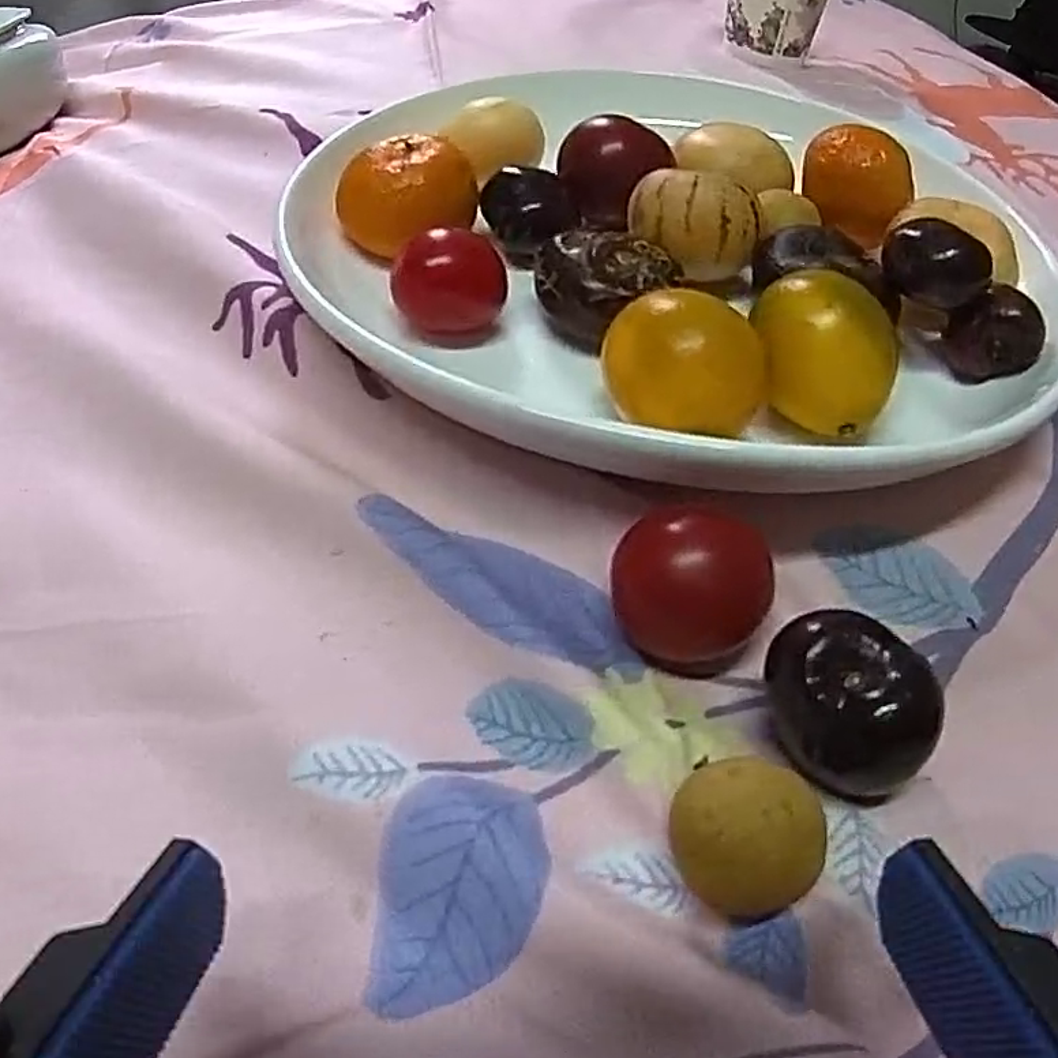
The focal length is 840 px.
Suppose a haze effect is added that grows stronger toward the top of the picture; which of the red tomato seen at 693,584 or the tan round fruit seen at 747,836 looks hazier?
the red tomato

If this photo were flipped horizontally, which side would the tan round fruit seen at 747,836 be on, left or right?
left

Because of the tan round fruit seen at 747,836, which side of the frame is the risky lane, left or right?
right

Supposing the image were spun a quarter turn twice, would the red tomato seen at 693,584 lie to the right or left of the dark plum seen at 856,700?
right

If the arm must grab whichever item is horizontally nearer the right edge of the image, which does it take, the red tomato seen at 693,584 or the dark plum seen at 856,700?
the dark plum

